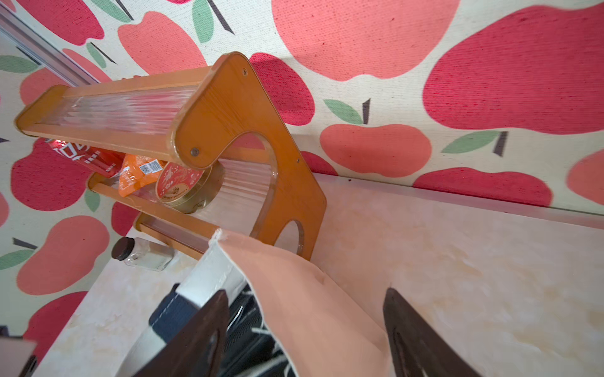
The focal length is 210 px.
**What's the depth to the spot at (377, 28)? Use a full sentence.**
From the lens, the spot at (377, 28) is about 22.0 cm away.

**Next, the distance between the spot at (377, 28) and the spot at (457, 205). Use a full sentence.**
The segment joining the spot at (377, 28) and the spot at (457, 205) has a length of 28.3 cm.

**Work out whether the spot at (457, 205) or the spot at (506, 91) is the more distant one. Use a full sentence.**
Between the spot at (457, 205) and the spot at (506, 91), the greater distance from the camera belongs to the spot at (457, 205).

**nearer the camera? the spot at (377, 151) or the spot at (367, 38)
Use a full sentence.**
Comparing the spot at (377, 151) and the spot at (367, 38), the smaller distance from the camera belongs to the spot at (367, 38).

**The spot at (182, 286) or the spot at (544, 205), which one's closer? Use a full sentence.**
The nearer to the camera, of the spot at (544, 205) and the spot at (182, 286), is the spot at (182, 286).

**I need the actual distance from the spot at (377, 151) to the spot at (182, 286), not the on-screen one. Use a full sentence.**
The spot at (377, 151) and the spot at (182, 286) sit about 32.9 cm from each other.

